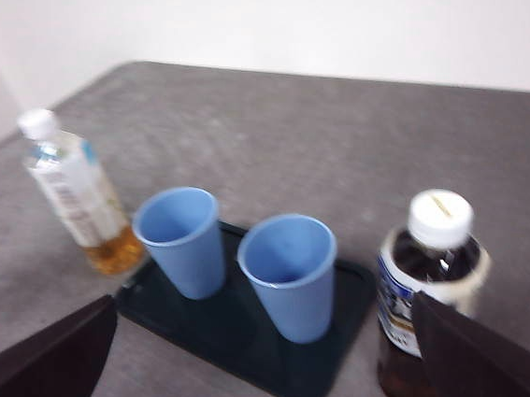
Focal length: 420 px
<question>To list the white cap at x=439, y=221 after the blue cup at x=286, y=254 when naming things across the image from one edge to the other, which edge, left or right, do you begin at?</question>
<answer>left</answer>
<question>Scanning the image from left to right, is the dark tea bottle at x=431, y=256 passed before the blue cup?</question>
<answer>no</answer>
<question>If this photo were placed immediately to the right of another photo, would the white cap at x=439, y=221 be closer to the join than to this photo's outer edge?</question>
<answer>no</answer>
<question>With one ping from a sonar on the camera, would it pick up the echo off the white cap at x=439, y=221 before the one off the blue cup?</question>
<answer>yes</answer>
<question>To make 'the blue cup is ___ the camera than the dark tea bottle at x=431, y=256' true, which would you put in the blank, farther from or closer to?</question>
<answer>farther from</answer>
